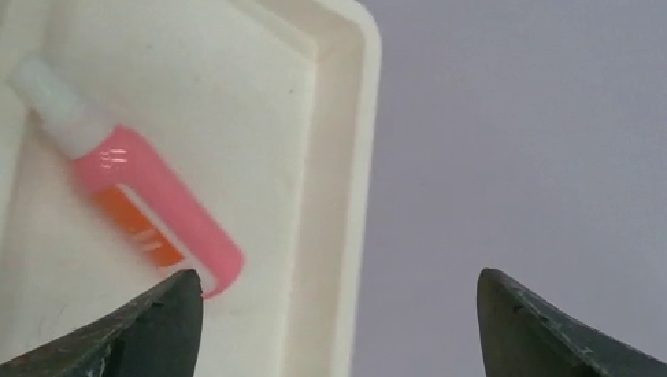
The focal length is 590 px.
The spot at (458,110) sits 569mm from the camera.
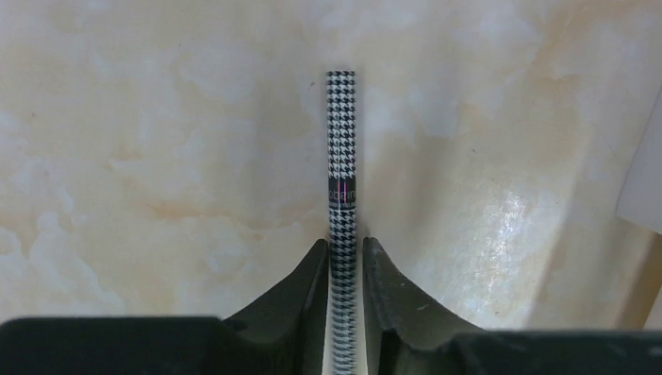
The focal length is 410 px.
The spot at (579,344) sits 32mm from the camera.
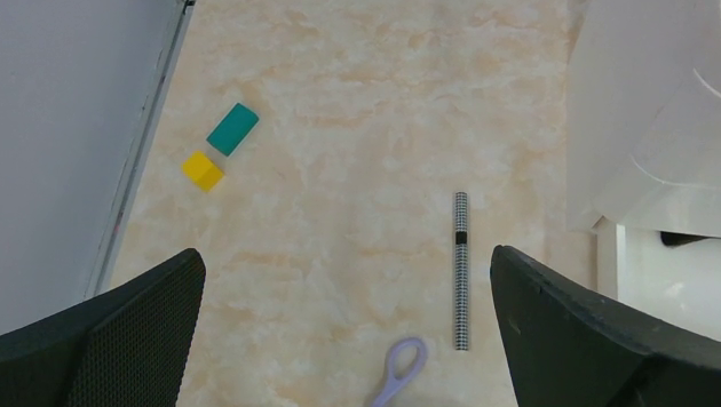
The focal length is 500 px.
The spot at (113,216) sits 517mm from the camera.
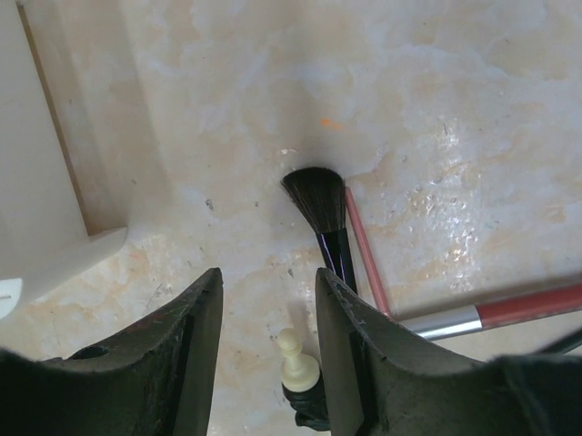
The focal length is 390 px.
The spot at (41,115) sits 196mm from the camera.
